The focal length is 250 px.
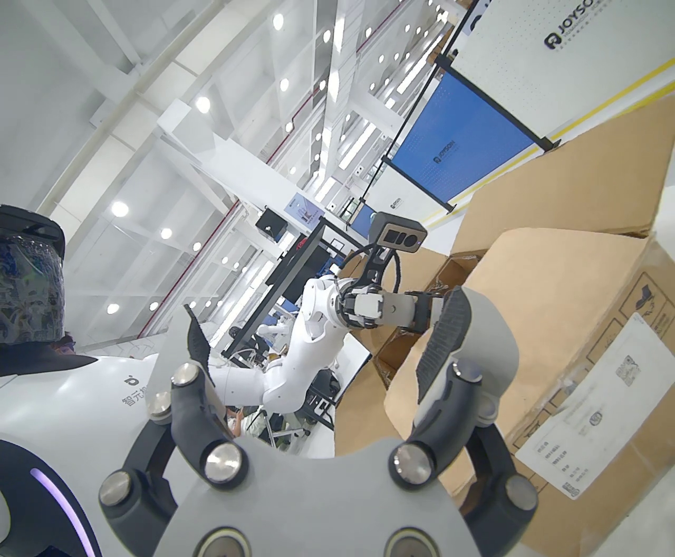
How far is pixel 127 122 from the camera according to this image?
123.06 inches

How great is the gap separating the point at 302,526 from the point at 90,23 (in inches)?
183.41

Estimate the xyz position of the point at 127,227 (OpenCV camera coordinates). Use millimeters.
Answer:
(-3296, -827, 4041)

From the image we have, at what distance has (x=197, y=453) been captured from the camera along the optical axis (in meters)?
0.061

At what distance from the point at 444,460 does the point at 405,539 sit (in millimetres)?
21

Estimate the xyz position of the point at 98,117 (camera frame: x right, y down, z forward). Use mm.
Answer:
(-3088, -2145, 3138)

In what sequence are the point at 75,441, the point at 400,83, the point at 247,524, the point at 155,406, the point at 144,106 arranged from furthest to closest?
1. the point at 400,83
2. the point at 144,106
3. the point at 75,441
4. the point at 155,406
5. the point at 247,524

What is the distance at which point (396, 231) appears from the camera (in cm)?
32.2

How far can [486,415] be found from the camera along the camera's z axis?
7.5cm

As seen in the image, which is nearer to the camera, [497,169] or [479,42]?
[479,42]

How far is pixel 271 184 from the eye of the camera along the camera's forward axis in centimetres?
415.4

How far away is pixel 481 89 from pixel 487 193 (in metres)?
2.248

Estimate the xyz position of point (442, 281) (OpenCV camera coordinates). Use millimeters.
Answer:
(194, 8, 446)

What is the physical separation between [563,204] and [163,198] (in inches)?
210.87

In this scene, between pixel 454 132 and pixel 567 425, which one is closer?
pixel 567 425

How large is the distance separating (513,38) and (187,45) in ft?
12.262

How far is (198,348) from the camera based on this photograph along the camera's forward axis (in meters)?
0.098

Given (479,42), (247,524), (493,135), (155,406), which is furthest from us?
(493,135)

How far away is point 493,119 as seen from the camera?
6.793 ft

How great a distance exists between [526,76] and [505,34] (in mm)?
328

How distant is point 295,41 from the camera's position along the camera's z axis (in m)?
4.084

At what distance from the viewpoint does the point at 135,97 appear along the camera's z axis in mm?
3101
